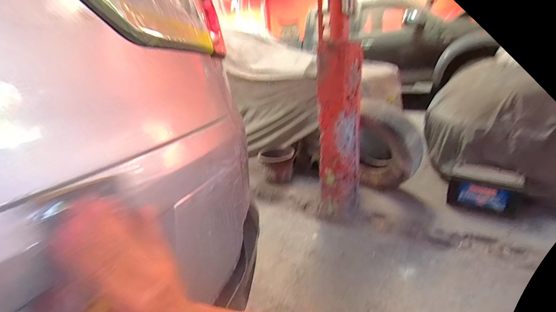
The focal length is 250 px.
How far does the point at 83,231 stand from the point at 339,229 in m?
1.35

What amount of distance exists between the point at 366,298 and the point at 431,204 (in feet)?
2.65

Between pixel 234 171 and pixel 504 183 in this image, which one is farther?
pixel 504 183

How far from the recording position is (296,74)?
6.399ft

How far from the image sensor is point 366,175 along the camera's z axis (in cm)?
154.7

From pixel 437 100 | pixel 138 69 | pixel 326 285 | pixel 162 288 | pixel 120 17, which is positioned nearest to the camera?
pixel 162 288

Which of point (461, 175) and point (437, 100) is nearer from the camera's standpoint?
point (461, 175)

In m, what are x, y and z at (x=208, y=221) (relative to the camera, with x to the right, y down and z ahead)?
(-0.109, 0.102, 0.392)

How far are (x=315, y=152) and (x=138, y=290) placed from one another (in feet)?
5.65

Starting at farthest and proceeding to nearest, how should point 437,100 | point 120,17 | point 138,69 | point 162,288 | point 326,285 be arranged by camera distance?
point 437,100 → point 326,285 → point 138,69 → point 120,17 → point 162,288

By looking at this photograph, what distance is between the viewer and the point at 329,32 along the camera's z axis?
119.1cm

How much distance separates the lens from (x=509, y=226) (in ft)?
3.88

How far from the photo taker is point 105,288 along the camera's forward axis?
0.678ft

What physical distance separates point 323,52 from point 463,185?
0.98 m

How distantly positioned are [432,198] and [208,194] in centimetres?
150.3

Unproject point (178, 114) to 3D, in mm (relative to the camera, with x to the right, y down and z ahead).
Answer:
(-201, -83, 507)

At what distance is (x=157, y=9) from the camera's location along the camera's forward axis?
1.045 ft

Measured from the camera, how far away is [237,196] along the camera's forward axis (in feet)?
1.61

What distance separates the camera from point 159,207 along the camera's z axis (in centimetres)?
29.0

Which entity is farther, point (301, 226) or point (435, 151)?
point (435, 151)

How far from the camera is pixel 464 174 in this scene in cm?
130.6

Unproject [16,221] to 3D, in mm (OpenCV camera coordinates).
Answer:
(-199, 50, 192)

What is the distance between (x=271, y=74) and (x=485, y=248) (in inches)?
65.39
